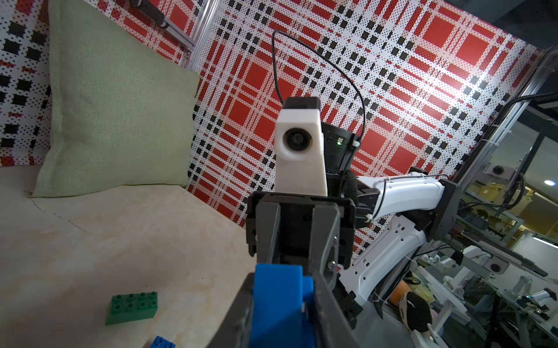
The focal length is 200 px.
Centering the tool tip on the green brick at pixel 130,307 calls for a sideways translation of 23.7 centimeters to the left.
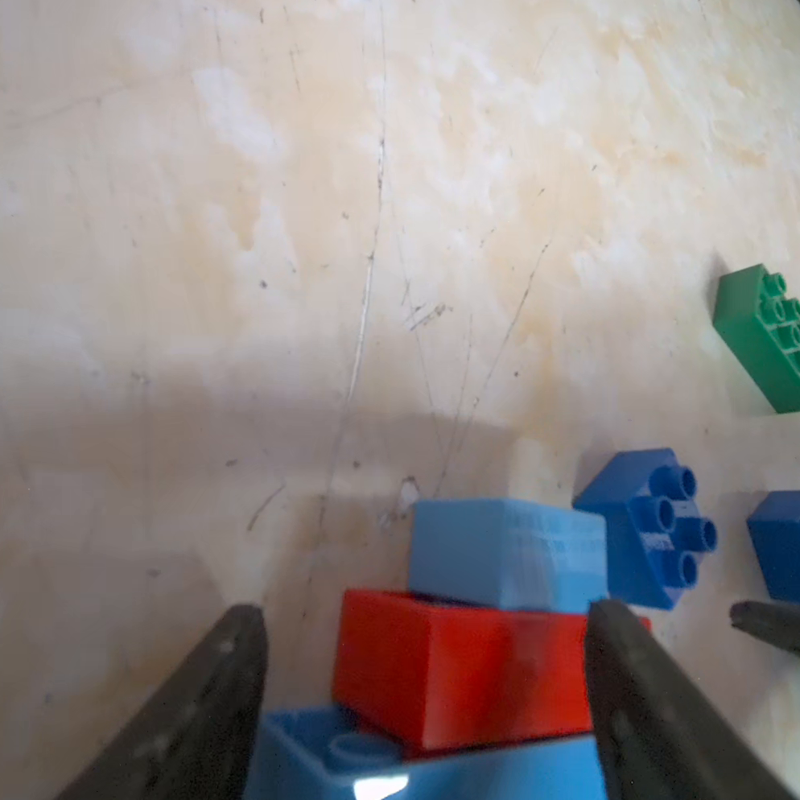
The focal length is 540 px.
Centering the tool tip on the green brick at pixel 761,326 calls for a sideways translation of 14.6 centimeters to the right.
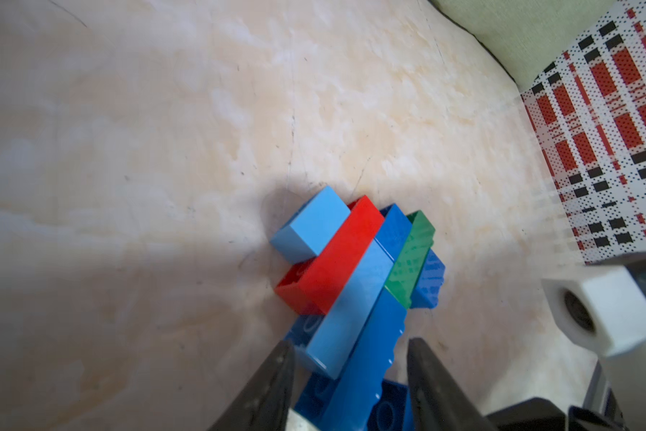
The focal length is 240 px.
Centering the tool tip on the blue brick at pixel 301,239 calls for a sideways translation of 2.2 centimeters to the left.
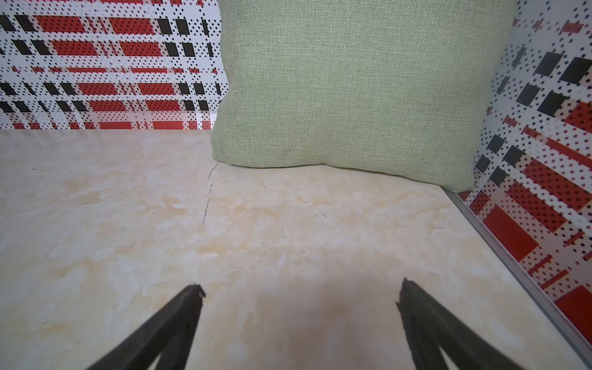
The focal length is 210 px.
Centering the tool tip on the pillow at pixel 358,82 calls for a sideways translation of 7.1 centimeters to the right.
